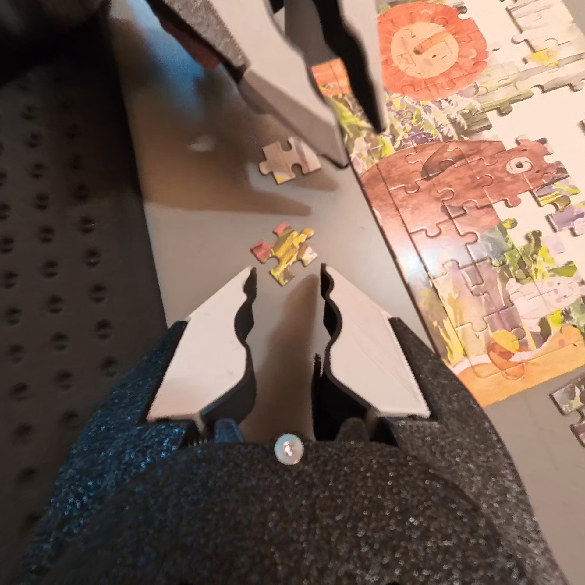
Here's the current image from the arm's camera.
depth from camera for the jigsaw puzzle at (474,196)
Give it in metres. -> It's 0.17 metres away.
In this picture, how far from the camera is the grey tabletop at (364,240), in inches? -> Depth: 7 inches.
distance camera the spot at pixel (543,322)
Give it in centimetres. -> The spot at pixel (543,322) sits about 16 centimetres away.
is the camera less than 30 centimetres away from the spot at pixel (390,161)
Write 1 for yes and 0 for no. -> 1
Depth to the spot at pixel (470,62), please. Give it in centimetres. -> Approximately 19 centimetres.
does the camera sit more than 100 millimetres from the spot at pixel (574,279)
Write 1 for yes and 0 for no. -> 1
